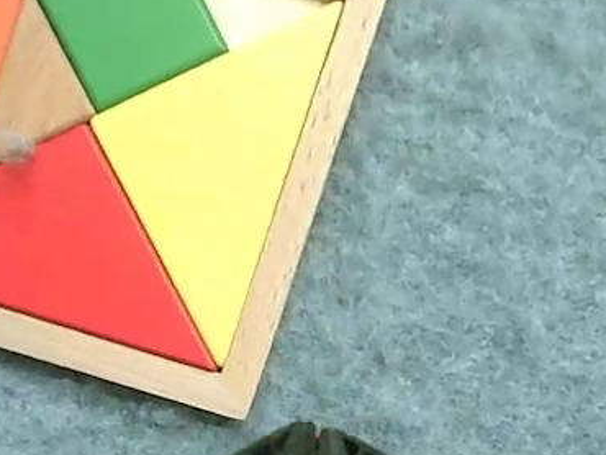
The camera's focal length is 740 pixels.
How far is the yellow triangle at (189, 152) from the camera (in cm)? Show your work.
Real size ≈ 4.8 cm
Endpoints: (92, 121), (281, 183)
Size in the image = √((281 − 92)² + (183 − 121)²) = 199 px
Depth = focal length × real size ÷ size in the image = 740 × 4.8 ÷ 199 = 17.8 cm
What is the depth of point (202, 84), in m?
0.18
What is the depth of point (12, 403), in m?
0.19
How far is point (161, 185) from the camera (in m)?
0.18
